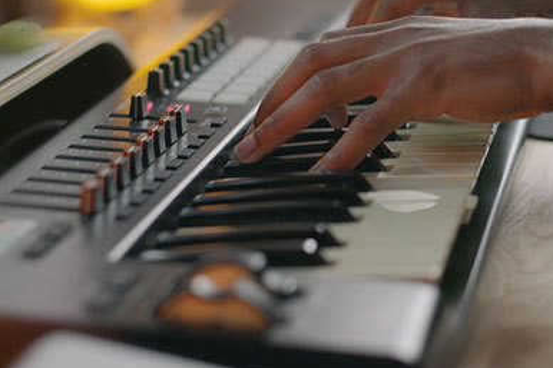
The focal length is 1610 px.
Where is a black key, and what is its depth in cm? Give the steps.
Pixel: (255, 245)
Edge pixels: (141, 252), (324, 252)
Size in pixels = 324 − 141 = 183 px
True size ≈ 9.6 cm
Depth = focal length × true size ÷ size in pixels = 1610 × 9.6 ÷ 183 = 84.5 cm
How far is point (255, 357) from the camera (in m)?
0.763
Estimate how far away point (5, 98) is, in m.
0.996
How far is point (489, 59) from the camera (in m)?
0.956
